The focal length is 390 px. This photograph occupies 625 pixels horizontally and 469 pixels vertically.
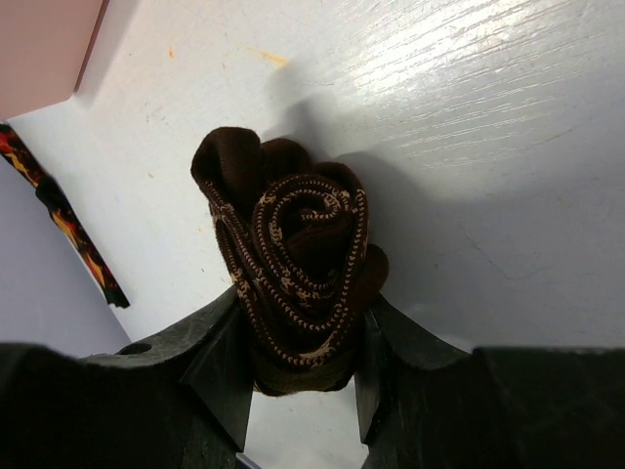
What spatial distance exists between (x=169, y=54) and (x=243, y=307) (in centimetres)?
13.7

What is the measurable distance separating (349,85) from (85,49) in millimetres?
198

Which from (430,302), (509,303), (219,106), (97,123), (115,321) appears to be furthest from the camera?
(115,321)

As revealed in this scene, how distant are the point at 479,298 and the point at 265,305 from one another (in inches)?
2.73

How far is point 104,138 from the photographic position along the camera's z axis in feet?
0.959

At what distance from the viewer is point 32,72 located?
0.729 ft

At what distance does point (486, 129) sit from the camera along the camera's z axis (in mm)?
98

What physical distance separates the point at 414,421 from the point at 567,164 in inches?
2.79

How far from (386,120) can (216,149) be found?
57 mm

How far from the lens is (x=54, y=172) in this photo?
1.557 ft

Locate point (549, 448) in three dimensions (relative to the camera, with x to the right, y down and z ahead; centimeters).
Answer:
(1.7, 1.6, 2.9)

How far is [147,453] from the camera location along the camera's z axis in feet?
0.188

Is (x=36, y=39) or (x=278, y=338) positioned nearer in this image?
(x=278, y=338)

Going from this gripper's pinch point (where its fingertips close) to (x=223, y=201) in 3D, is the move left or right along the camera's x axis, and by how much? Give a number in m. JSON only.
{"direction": "left", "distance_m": 0.027}

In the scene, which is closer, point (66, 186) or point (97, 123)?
point (97, 123)

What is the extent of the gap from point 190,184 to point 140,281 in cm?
25.5

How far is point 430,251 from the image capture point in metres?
0.130

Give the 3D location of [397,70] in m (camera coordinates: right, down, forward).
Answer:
(0.022, -0.045, 0.107)

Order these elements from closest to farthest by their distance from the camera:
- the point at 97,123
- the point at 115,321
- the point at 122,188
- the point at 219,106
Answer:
the point at 219,106, the point at 97,123, the point at 122,188, the point at 115,321

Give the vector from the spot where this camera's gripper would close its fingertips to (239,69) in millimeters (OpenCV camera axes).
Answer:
(-27, -83, 3)

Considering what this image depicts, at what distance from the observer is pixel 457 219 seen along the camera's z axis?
4.59 inches

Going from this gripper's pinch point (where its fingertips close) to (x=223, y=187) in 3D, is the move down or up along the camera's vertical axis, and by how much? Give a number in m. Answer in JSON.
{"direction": "up", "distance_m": 0.034}

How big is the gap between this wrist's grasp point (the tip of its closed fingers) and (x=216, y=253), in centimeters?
11.9

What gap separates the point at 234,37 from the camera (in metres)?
0.145

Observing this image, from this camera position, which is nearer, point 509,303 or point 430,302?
point 509,303

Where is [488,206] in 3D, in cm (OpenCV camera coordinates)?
(4.7, -0.7, 10.8)

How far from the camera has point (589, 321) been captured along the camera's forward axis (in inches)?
4.07
